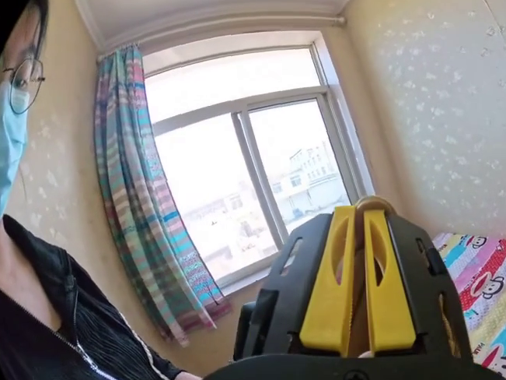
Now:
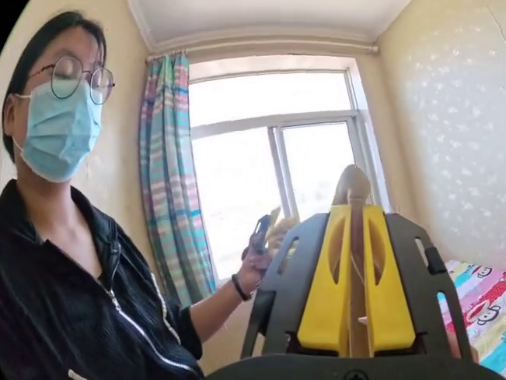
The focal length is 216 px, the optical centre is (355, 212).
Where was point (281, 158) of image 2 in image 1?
[250, 144]
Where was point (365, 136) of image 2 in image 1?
[339, 112]
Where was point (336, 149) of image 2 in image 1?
[308, 127]
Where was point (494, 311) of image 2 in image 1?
[498, 282]
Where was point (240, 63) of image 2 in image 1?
[197, 48]
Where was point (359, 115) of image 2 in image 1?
[330, 91]
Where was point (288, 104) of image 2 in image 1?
[253, 86]
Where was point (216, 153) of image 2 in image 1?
[180, 147]
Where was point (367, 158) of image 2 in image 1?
[342, 135]
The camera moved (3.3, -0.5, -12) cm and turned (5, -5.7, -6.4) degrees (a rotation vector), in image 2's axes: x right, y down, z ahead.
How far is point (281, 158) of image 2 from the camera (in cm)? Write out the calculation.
In image 1: (250, 144)
Lens distortion: too large to triangulate
Estimated depth ≈ 179.1 cm
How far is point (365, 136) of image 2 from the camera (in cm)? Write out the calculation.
In image 1: (339, 112)
Lens distortion: too large to triangulate
Estimated depth ≈ 204.4 cm
